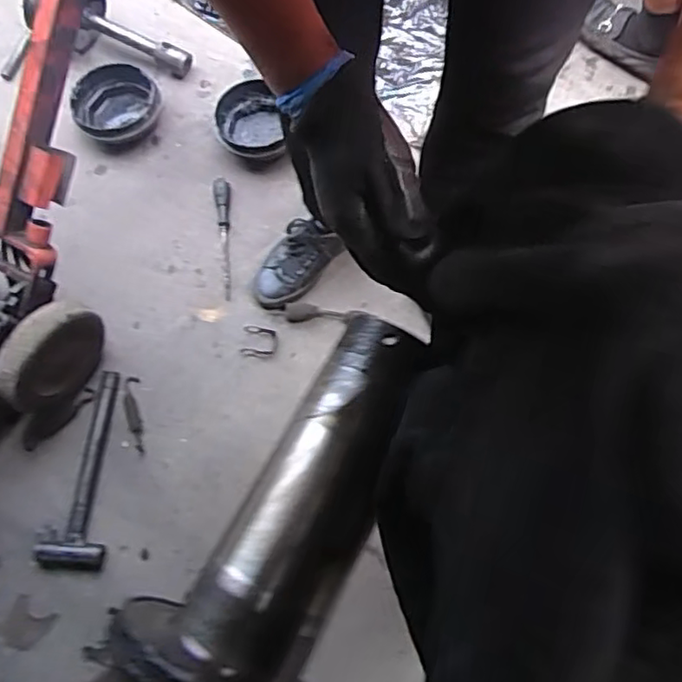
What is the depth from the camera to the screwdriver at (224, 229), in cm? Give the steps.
Opposite edges: (223, 178), (223, 298)
True span across the view ≈ 21.5 cm
Span in pixels = 298 − 178 = 120 px
Focal length ≈ 620 px
Depth = focal length × true span / span in pixels = 620 × 21.5 / 120 = 111.1 cm
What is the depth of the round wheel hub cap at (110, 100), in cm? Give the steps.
Opposite edges: (69, 105), (162, 105)
True span across the view ≈ 17.7 cm
Span in pixels = 162 − 69 = 93 px
Depth = focal length × true span / span in pixels = 620 × 17.7 / 93 = 118.0 cm
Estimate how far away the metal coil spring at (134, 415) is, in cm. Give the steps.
Opposite edges: (129, 376), (137, 452)
True span across the view ≈ 12.2 cm
Span in pixels = √((137 − 129)² + (452 − 376)²) = 76 px
Depth = focal length × true span / span in pixels = 620 × 12.2 / 76 = 99.5 cm
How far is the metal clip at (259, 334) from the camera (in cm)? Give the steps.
Opposite edges: (240, 348), (277, 348)
True span across the view ≈ 6.2 cm
Span in pixels = 277 − 240 = 37 px
Depth = focal length × true span / span in pixels = 620 × 6.2 / 37 = 103.9 cm
